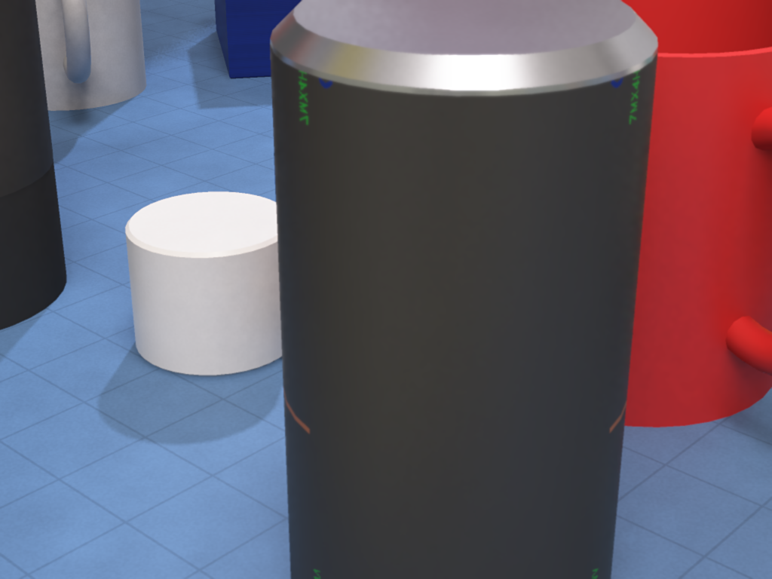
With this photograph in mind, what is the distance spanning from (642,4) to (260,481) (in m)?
0.170

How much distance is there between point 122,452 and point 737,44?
196mm

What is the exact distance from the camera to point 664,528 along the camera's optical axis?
0.970 ft

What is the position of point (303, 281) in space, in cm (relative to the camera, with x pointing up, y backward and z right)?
(0.1, -22.6, -1.4)

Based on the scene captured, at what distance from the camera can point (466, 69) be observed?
0.648 ft

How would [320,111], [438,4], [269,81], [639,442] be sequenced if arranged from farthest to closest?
[269,81] > [639,442] > [438,4] > [320,111]

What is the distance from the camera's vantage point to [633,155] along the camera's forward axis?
0.216m

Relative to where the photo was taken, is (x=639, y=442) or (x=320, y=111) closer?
(x=320, y=111)

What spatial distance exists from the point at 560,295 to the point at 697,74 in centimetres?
10.3

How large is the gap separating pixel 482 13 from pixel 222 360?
0.161 m

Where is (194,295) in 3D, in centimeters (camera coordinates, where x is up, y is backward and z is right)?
(-0.1, -34.7, -5.0)

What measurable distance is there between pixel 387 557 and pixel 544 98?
0.089m

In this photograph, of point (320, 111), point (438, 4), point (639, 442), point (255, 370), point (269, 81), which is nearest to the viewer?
point (320, 111)

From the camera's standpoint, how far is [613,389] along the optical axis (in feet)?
0.769

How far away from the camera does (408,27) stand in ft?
0.702

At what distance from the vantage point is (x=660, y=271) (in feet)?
1.038

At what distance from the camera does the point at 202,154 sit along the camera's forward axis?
1.713ft

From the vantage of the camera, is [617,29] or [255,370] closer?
[617,29]

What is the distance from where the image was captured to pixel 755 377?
341 millimetres

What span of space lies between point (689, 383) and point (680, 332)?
1.5 centimetres

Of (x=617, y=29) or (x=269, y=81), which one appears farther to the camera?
(x=269, y=81)

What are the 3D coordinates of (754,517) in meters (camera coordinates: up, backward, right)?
(-0.052, -0.299, 0.084)

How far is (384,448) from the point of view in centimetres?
22.6
